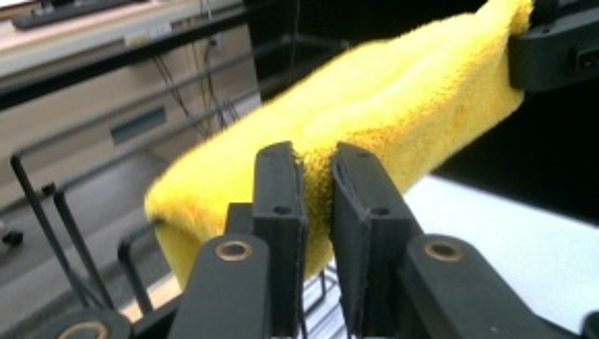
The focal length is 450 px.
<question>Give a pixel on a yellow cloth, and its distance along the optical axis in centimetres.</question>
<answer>(376, 102), 13.4 cm</answer>
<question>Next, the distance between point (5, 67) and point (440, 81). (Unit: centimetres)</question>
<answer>About 126.1 cm.</answer>
